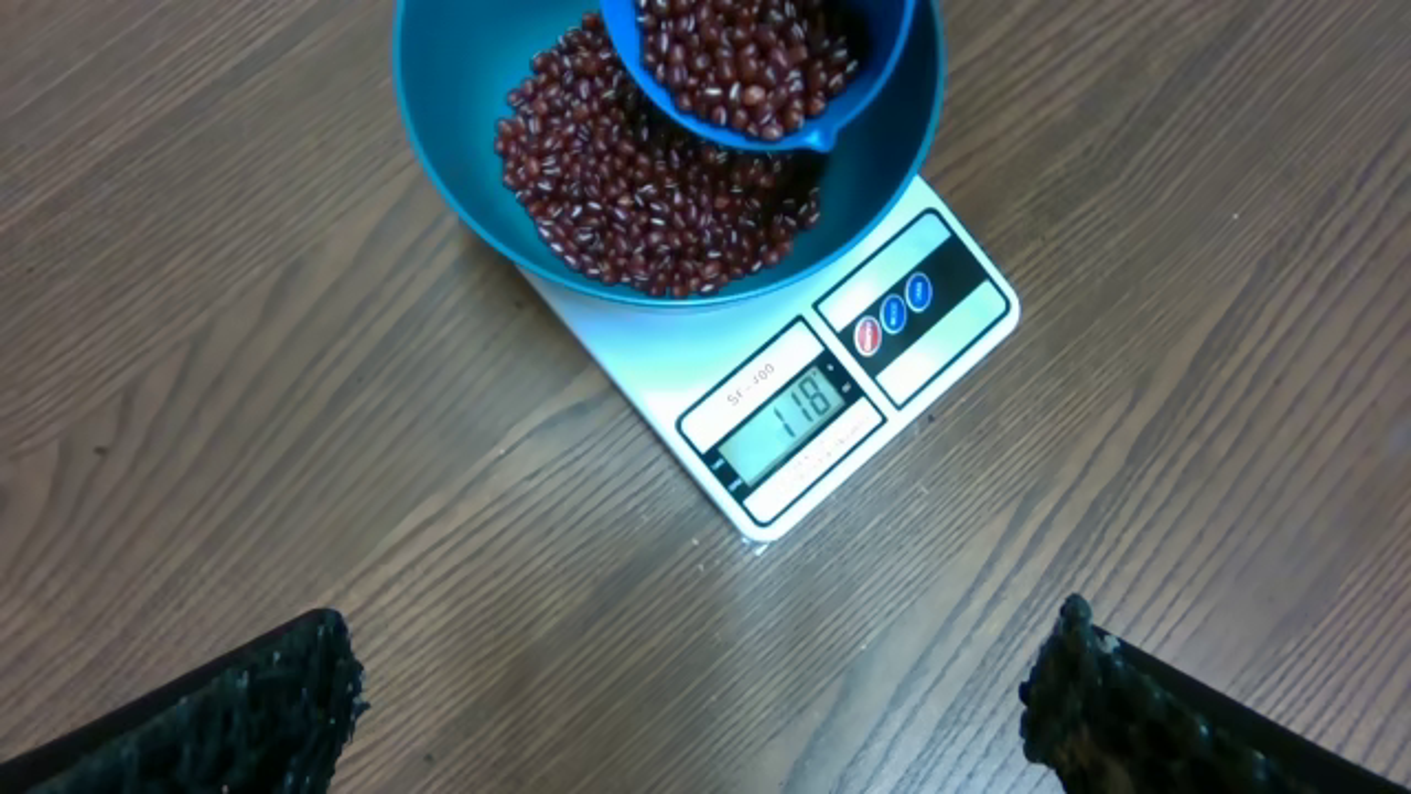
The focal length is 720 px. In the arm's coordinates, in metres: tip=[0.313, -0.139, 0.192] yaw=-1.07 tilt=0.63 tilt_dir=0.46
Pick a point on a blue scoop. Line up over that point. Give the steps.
Blue scoop: at (885, 51)
Going straight down, the gripper lands at: (690, 568)
Gap right in the image ≈ 0.056 m
Gap up in the image ≈ 0.159 m
Image right, in the arm's axes = (cos(yaw), sin(yaw)) = (cos(-1.07), sin(-1.07)) = (0.480, -0.877)
Image up, in the arm's axes = (-sin(yaw), cos(yaw)) = (0.877, 0.480)
Move = gap right * image right + gap up * image up = 0.056 * (0.480, -0.877) + 0.159 * (0.877, 0.480) = (0.166, 0.027) m
Goal = tip + move = (0.313, -0.139) + (0.166, 0.027) = (0.479, -0.112) m
Length of the move = sqrt(0.166^2 + 0.027^2) = 0.168 m
Already lined up (within 0.02 m)? 0.168 >= 0.02, so no
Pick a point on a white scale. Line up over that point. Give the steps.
White scale: at (777, 382)
Going straight down, the gripper lands at: (690, 568)
Gap right in the image ≈ 0.034 m
Gap up in the image ≈ 0.074 m
Image right, in the arm's axes = (cos(yaw), sin(yaw)) = (cos(-1.07), sin(-1.07)) = (0.480, -0.877)
Image up, in the arm's axes = (-sin(yaw), cos(yaw)) = (0.877, 0.480)
Move = gap right * image right + gap up * image up = 0.034 * (0.480, -0.877) + 0.074 * (0.877, 0.480) = (0.081, 0.006) m
Goal = tip + move = (0.313, -0.139) + (0.081, 0.006) = (0.394, -0.133) m
Length of the move = sqrt(0.081^2 + 0.006^2) = 0.081 m
Already lined up (within 0.02 m)? 0.081 >= 0.02, so no
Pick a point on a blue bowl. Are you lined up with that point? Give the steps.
Blue bowl: at (468, 45)
Going straight down, the gripper lands at: (690, 568)
Gap right in the image ≈ -0.080 m
Gap up in the image ≈ 0.182 m
Image right, in the arm's axes = (cos(yaw), sin(yaw)) = (cos(-1.07), sin(-1.07)) = (0.480, -0.877)
Image up, in the arm's axes = (-sin(yaw), cos(yaw)) = (0.877, 0.480)
Move = gap right * image right + gap up * image up = -0.080 * (0.480, -0.877) + 0.182 * (0.877, 0.480) = (0.121, 0.158) m
Goal = tip + move = (0.313, -0.139) + (0.121, 0.158) = (0.434, 0.019) m
Length of the move = sqrt(0.121^2 + 0.158^2) = 0.199 m
Lined up (within 0.02 m)? 0.199 >= 0.02, so no
